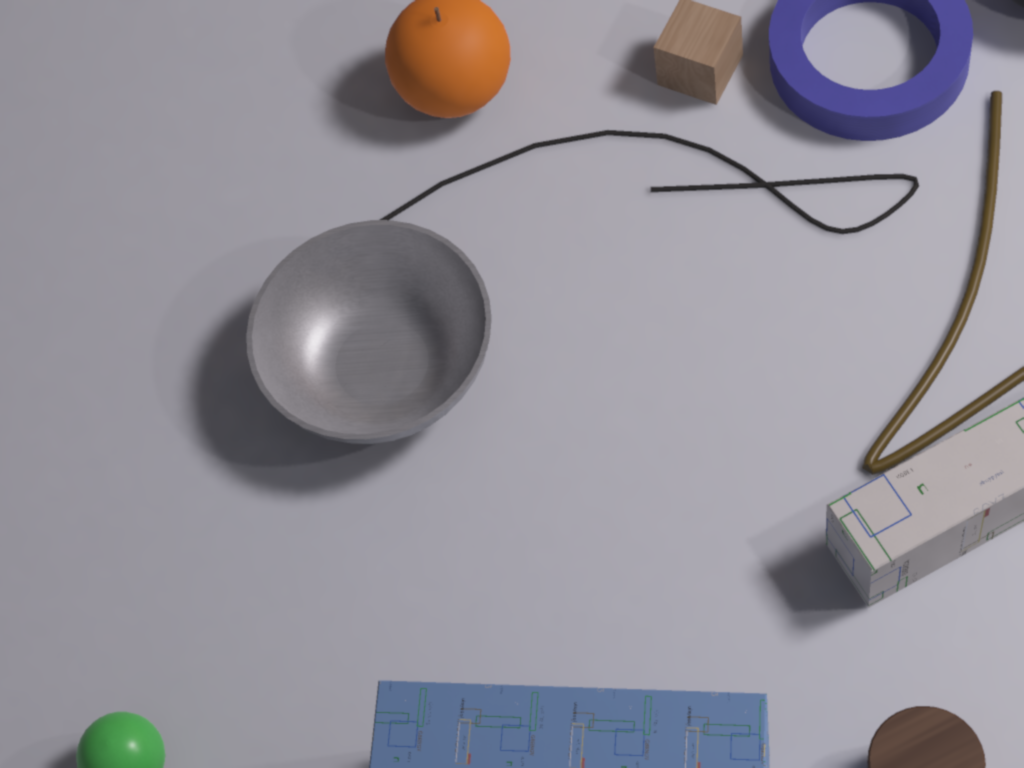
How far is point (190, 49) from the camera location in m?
1.260

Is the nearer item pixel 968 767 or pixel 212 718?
pixel 968 767

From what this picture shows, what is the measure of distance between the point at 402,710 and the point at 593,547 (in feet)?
0.558

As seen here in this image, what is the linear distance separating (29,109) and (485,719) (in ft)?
1.676

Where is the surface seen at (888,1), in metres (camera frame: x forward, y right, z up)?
(1.212, 0.213, 0.217)

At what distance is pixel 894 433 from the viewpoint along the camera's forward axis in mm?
1091

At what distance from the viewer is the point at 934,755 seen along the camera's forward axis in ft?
3.190

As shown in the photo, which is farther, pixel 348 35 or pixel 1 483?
pixel 348 35

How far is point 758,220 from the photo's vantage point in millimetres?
1162

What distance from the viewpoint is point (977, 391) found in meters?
1.101

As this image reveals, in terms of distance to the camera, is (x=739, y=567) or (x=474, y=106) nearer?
(x=739, y=567)

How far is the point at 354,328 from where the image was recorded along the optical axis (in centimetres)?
115.7

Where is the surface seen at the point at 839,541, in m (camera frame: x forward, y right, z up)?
(1.043, 0.160, -0.077)

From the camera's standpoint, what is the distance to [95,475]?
3.741 feet

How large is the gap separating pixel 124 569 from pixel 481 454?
19.5cm

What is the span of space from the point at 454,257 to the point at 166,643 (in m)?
0.249

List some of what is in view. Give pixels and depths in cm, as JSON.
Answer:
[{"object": "cube", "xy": [698, 50], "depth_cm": 117.2}, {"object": "bowl", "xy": [369, 331], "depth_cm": 115.5}]

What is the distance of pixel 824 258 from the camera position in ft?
3.761
